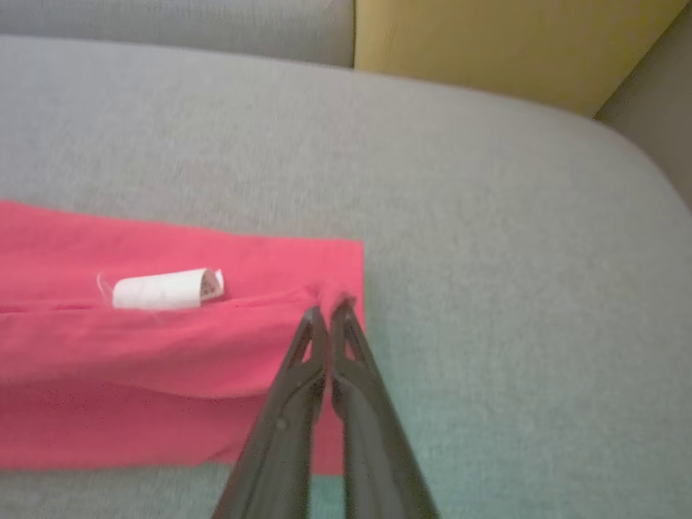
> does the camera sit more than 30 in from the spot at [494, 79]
no
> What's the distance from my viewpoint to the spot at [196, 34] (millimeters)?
~419 mm
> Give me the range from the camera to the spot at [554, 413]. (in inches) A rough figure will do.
~7 in
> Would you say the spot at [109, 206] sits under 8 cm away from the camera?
no
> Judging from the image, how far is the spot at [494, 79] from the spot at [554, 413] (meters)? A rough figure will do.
~0.37 m
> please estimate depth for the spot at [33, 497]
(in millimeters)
~116 mm
